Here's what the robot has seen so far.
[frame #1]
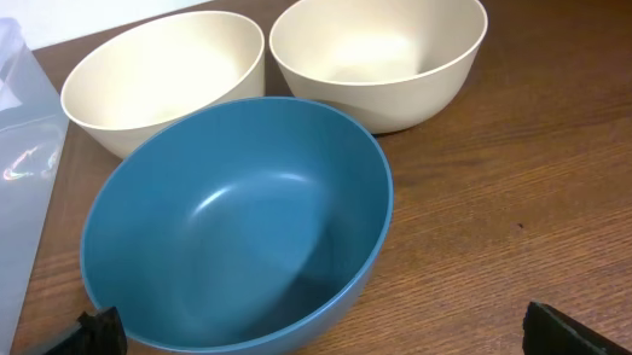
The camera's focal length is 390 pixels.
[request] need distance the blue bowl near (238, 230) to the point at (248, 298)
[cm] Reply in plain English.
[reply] Looks like 5.2cm.
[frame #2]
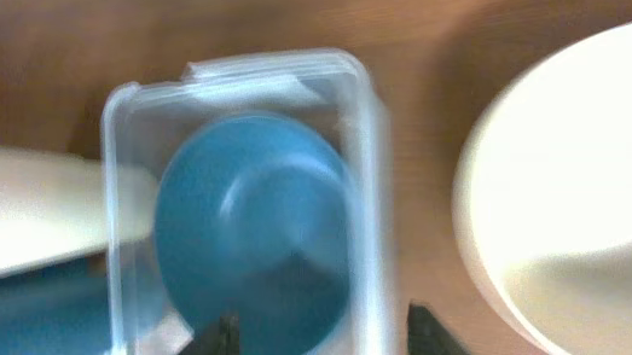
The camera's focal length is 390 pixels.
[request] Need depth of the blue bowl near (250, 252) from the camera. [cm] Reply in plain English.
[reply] That's 30.3cm.
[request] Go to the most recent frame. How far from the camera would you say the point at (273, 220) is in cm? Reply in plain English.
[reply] About 30.2cm.
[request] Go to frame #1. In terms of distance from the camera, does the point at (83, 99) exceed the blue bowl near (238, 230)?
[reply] Yes.
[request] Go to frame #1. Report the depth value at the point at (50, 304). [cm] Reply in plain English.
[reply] Close to 26.0cm.
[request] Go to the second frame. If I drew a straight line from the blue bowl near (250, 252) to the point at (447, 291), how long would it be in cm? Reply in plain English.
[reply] About 14.6cm, straight-line.
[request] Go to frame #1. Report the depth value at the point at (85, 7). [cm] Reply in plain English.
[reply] Somewhere near 52.4cm.
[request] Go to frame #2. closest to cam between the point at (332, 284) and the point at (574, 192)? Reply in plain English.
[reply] The point at (574, 192), I think.
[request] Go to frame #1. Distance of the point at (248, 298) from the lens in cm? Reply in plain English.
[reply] Around 24.1cm.
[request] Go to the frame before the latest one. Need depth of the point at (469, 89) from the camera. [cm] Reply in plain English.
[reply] I'd estimate 34.7cm.
